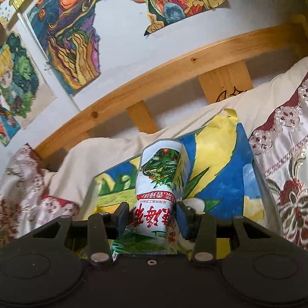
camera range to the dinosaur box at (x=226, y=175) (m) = 0.252
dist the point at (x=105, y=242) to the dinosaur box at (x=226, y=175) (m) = 0.229
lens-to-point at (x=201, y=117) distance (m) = 0.354
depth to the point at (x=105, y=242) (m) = 0.064
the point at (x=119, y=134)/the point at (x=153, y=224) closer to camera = point at (x=153, y=224)
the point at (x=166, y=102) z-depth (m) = 0.426
